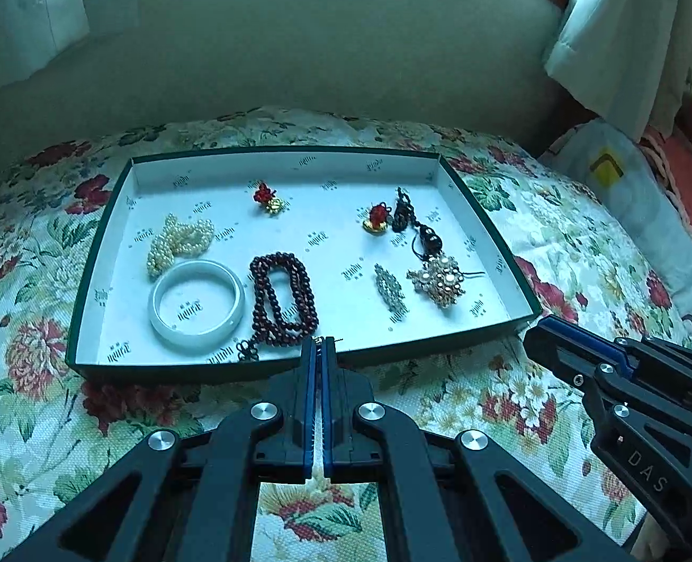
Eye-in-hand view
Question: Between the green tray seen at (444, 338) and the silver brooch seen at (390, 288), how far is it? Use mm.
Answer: 61

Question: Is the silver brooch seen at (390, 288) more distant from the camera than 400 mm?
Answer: Nope.

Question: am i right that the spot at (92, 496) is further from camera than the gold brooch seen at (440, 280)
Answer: Nope.

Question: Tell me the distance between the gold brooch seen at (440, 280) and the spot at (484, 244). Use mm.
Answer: 76

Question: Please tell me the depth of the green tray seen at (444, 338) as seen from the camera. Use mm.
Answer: 197

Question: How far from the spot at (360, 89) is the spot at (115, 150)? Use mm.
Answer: 403

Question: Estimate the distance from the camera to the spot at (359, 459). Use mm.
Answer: 68

